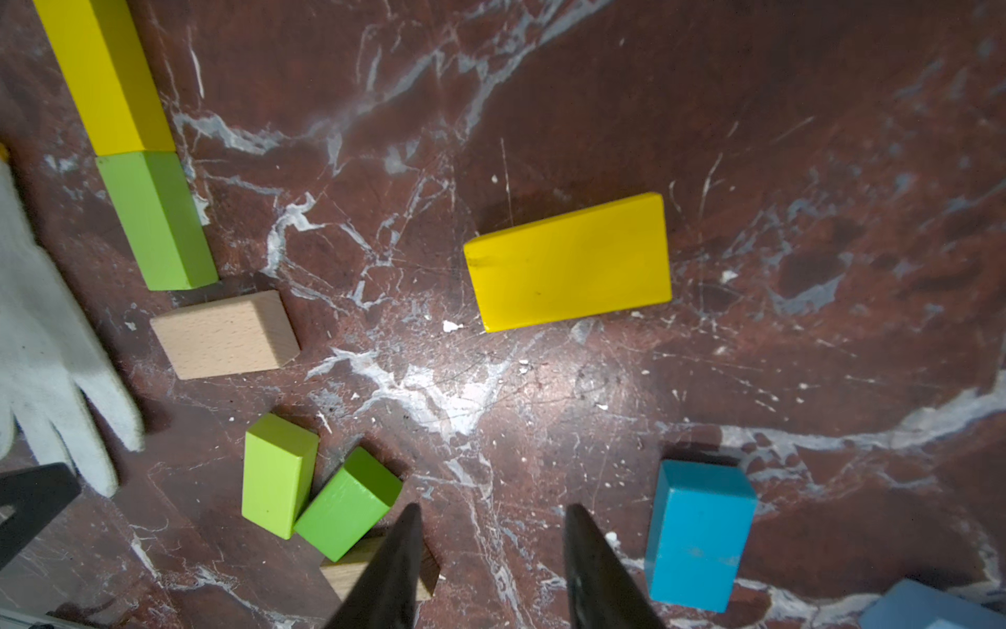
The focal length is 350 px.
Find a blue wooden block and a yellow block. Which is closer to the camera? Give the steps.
Blue wooden block: at (707, 501), depth: about 12.9 cm
Yellow block: at (584, 263), depth: about 10.9 cm
Depths: 10.9 < 12.9
Closer to the camera: yellow block
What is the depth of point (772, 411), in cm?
12.8
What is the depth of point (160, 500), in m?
0.231
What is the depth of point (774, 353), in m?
0.121
